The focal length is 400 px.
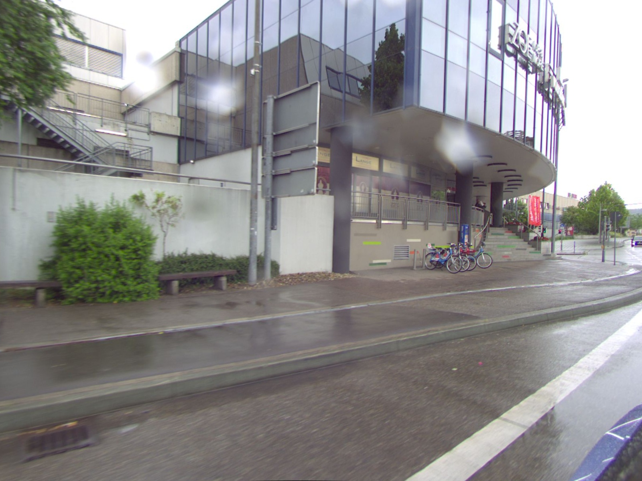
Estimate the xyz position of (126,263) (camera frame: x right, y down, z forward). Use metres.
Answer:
(-4.10, 0.47, 8.19)

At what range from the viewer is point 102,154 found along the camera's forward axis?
19.5m

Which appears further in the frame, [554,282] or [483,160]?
[483,160]

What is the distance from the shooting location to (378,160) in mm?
18678

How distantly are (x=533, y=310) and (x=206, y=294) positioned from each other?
269 inches

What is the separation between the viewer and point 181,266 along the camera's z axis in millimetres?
10236

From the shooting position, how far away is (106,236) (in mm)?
8016

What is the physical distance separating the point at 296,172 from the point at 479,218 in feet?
48.5

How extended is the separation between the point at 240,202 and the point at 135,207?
310cm

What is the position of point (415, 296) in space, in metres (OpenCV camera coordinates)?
(2.32, 1.32, 10.03)

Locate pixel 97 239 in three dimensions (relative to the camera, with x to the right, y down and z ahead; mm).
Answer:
(-4557, -26, 7883)

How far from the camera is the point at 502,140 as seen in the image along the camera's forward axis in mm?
15995

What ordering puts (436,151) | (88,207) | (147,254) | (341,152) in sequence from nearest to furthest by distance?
(88,207)
(147,254)
(341,152)
(436,151)

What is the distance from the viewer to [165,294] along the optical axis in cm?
885

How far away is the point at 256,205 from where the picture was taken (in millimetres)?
12262

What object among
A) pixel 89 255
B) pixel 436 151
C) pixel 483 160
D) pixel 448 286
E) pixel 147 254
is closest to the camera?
pixel 89 255

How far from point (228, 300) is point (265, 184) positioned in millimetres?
4187

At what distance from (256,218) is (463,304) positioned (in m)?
6.60

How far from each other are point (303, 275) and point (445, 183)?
49.7 feet

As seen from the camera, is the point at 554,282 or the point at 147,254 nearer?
the point at 147,254

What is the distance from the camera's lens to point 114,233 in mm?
8242

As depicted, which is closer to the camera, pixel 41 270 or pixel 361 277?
pixel 41 270

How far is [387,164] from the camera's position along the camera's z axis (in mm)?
19312
